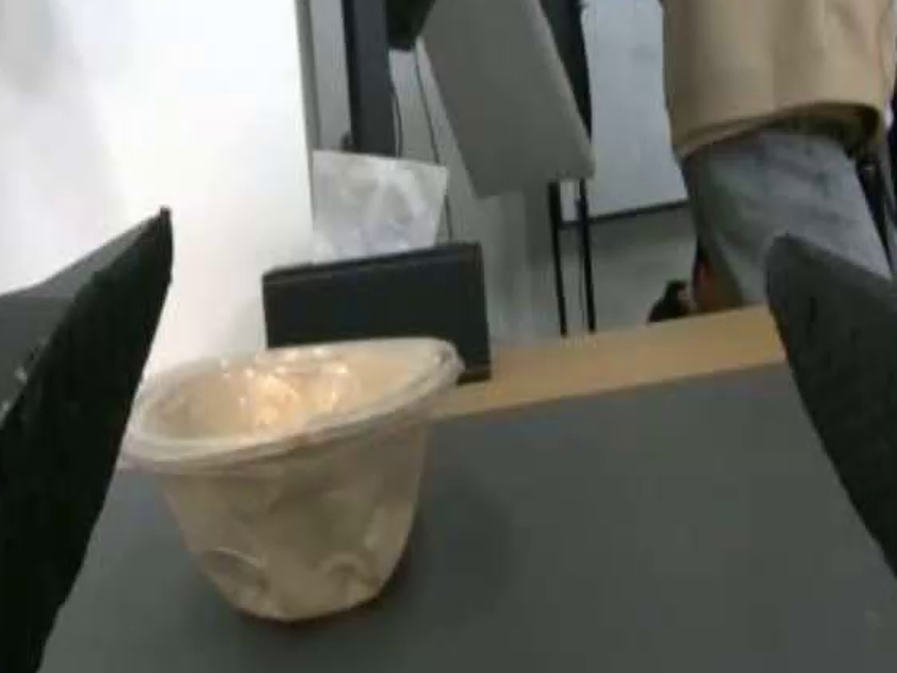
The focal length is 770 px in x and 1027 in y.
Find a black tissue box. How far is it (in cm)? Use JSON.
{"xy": [416, 292], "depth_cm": 67.5}
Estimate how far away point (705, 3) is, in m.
1.28
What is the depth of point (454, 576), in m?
0.33
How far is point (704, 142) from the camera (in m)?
1.30
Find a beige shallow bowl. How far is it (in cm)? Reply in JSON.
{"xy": [283, 454], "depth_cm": 24.3}
